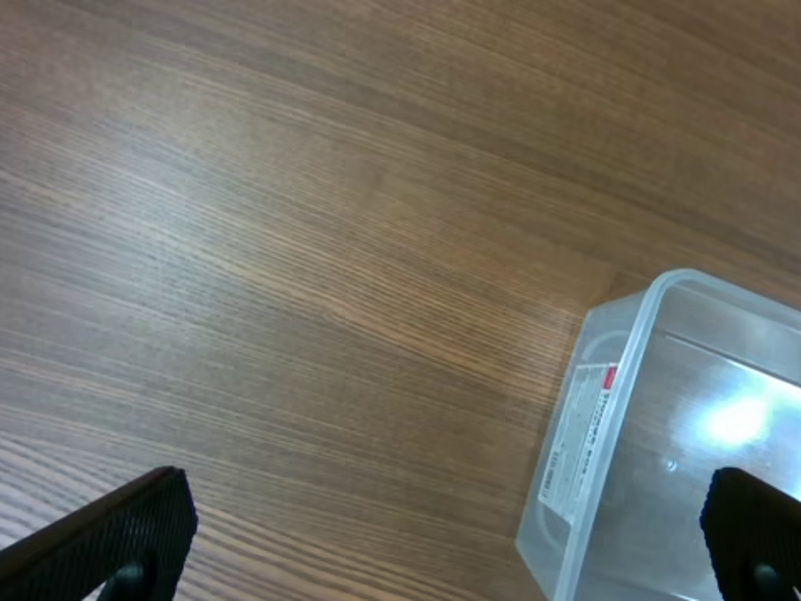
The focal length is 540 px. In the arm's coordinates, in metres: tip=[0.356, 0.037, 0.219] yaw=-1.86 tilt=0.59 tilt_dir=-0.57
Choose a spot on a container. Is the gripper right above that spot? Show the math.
Container: pixel (716, 381)
Going straight down, the gripper lands at: (380, 400)
Gap right in the picture ~ 0.226 m
Gap up in the picture ~ 0.011 m
Picture right, in the arm's axes = (cos(yaw), sin(yaw)) = (cos(-1.86), sin(-1.86)) = (-0.285, -0.958)
Picture up, in the arm's axes = (-sin(yaw), cos(yaw)) = (0.958, -0.285)
Move = gap right * picture right + gap up * picture up = 0.226 * (-0.285, -0.958) + 0.011 * (0.958, -0.285) = (-0.054, -0.220) m
Goal = tip + move = (0.356, 0.037) + (-0.054, -0.220) = (0.302, -0.183) m
Length of the move = sqrt((-0.054)**2 + (-0.220)**2) = 0.227 m
Lined up (within 0.02 m)? 0.227 >= 0.02, so no
